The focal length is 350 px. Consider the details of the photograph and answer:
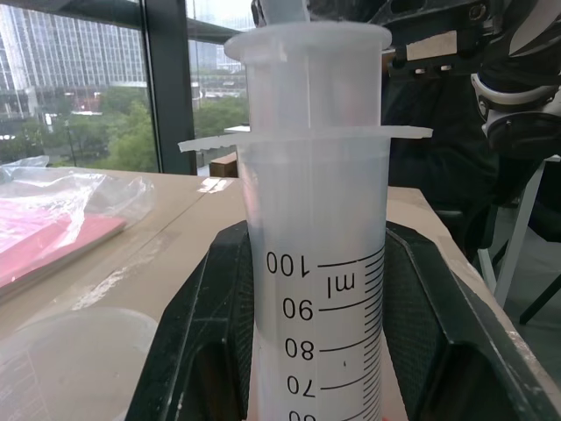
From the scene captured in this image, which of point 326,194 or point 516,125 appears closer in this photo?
point 326,194

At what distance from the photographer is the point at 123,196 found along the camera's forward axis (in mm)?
448

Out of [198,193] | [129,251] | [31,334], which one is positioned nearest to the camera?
[31,334]

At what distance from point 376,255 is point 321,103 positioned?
36mm

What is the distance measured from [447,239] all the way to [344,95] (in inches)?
15.20

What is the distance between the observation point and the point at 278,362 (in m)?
0.085

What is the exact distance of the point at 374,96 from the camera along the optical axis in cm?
7.8

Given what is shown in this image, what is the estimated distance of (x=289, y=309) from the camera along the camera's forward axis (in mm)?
79

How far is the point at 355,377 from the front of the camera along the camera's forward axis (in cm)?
8.3

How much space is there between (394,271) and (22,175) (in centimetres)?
51.7

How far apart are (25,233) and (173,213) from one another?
173 mm

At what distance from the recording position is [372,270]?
7.9 centimetres

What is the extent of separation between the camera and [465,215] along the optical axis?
0.860 meters

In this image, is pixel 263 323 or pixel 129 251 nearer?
pixel 263 323

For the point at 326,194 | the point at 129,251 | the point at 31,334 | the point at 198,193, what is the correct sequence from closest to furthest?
1. the point at 326,194
2. the point at 31,334
3. the point at 129,251
4. the point at 198,193

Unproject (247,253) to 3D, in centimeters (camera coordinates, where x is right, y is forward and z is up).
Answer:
(-0.8, 8.3, -1.0)

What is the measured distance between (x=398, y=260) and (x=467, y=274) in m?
0.287

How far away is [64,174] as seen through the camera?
1.454ft

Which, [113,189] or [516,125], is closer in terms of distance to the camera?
[516,125]

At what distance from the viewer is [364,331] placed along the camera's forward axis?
0.081 meters

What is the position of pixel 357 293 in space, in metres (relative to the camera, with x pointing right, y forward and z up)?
(0.017, 0.078, -0.019)

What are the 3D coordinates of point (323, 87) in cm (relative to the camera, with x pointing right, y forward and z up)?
(0.9, 7.1, 2.5)

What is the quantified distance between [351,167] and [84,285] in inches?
12.98
